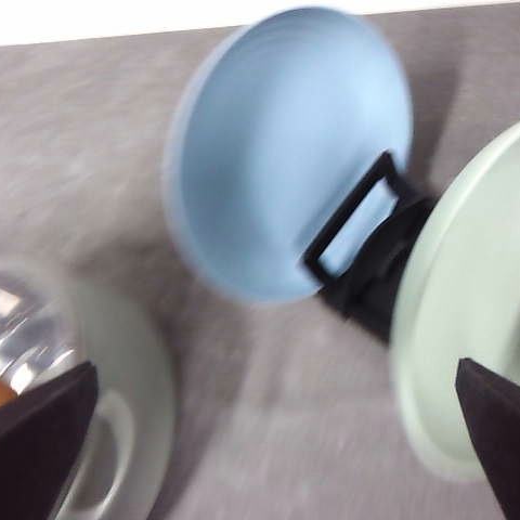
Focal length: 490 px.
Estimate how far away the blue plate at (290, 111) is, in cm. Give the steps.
Actual size ~ 19.5 cm
Edge pixels: (195, 268), (368, 26)
Size in pixels = sqrt((368 - 195)**2 + (268 - 26)**2) = 297 px
Distance from the camera = focal length * actual size / size in pixels = 490 * 19.5 / 297 = 32.2 cm
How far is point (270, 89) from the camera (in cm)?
32.4
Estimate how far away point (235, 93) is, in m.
0.306
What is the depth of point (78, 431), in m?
0.098
